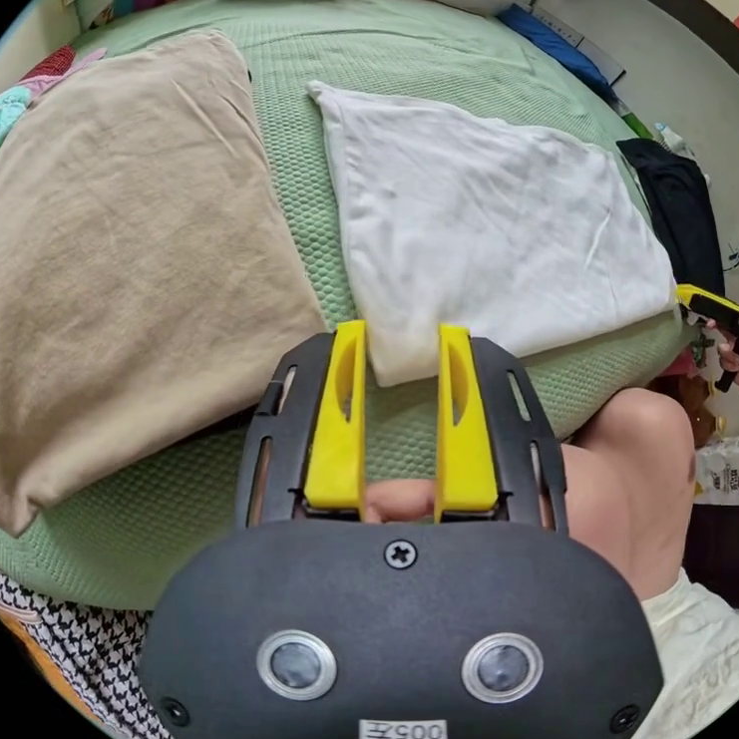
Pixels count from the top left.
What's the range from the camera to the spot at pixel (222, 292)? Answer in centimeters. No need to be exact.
Looks like 13cm.
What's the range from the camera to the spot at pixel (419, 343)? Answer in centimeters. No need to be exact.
Looks like 21cm.
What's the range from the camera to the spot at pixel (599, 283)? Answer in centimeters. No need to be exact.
Looks like 25cm.
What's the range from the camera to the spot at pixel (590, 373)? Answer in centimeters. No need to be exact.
Looks like 23cm.
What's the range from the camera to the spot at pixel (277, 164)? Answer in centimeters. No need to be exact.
Looks like 20cm.
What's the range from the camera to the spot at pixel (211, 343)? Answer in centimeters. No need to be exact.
Looks like 13cm.
